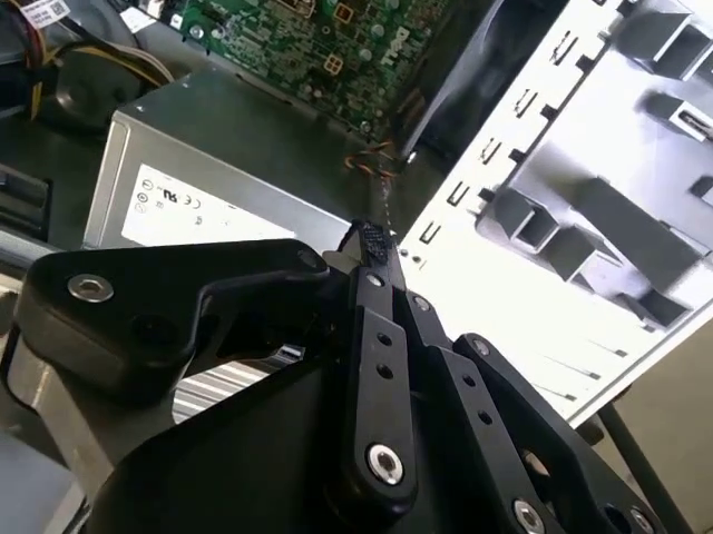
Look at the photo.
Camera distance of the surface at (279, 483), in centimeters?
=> It's roughly 6.1 centimeters from the lens.
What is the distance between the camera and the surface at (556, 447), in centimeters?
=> Estimated at 9.0 centimeters.
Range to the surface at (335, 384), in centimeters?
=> Estimated at 8.4 centimeters.
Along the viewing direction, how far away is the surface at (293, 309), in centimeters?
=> Around 11.0 centimeters.
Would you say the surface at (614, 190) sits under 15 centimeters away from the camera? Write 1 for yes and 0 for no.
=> 0
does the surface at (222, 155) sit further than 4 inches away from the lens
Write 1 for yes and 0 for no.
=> 1
